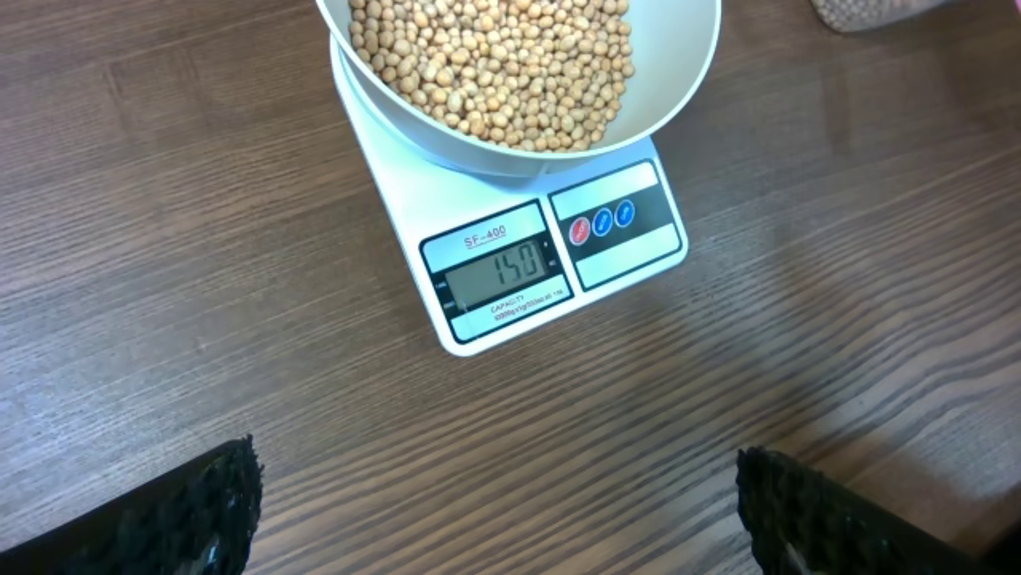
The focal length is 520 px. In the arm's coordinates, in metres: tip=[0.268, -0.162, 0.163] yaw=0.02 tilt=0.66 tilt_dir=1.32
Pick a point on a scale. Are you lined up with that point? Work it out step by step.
Scale: pixel (522, 246)
Spot straight below the gripper: (439, 414)
Error right in the image ≈ 0.039 m
Error up in the image ≈ 0.085 m
Image right, in the arm's axes = (cos(yaw), sin(yaw)) = (cos(0.02), sin(0.02)) = (1.000, 0.020)
Image up, in the arm's axes = (-sin(yaw), cos(yaw)) = (-0.020, 1.000)
Move = error right · image right + error up · image up = 0.039 · (1.000, 0.020) + 0.085 · (-0.020, 1.000) = (0.037, 0.086) m
Goal = tip + move = (0.268, -0.162) + (0.037, 0.086) = (0.305, -0.076) m
Length of the move = √(0.037² + 0.086²) = 0.094 m
Lined up (within 0.02 m)? 0.094 ≥ 0.02, so no
